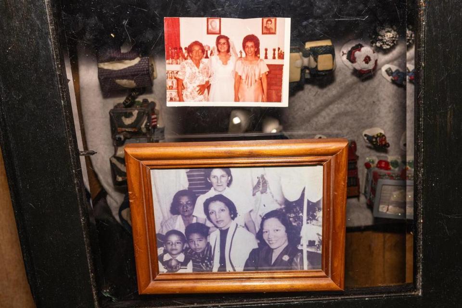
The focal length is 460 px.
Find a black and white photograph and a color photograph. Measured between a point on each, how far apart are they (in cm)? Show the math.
Black and white photograph: at (238, 218), depth ≈ 48.1 cm
Color photograph: at (226, 61), depth ≈ 46.7 cm
Offset in the image plane ≈ 16.2 cm
Depth offset = 48.1 − 46.7 = 1.4 cm
Total distance = √(offset in the image plane² + depth offset²) = √(16.2² + 1.4²) = 16.3 cm
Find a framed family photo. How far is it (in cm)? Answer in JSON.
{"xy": [238, 216], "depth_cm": 48.1}
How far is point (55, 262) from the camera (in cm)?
47.7
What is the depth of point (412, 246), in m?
0.501
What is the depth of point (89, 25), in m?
0.462
